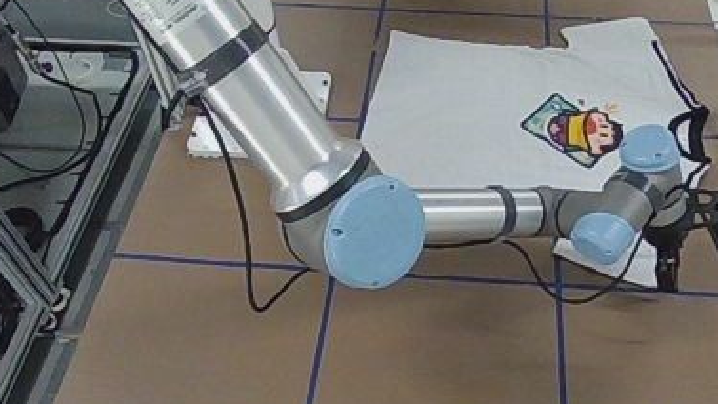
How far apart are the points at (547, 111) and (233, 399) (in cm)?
87.4
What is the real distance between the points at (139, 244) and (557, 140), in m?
0.835
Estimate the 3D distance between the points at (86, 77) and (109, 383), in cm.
197.1
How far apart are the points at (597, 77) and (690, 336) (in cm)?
67.5
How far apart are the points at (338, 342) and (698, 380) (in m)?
0.587
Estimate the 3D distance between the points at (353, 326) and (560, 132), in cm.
61.8
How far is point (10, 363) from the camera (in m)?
1.974
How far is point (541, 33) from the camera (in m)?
1.655
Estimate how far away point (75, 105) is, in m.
2.626
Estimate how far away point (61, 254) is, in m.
2.190
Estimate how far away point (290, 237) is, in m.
0.717
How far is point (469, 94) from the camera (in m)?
1.523
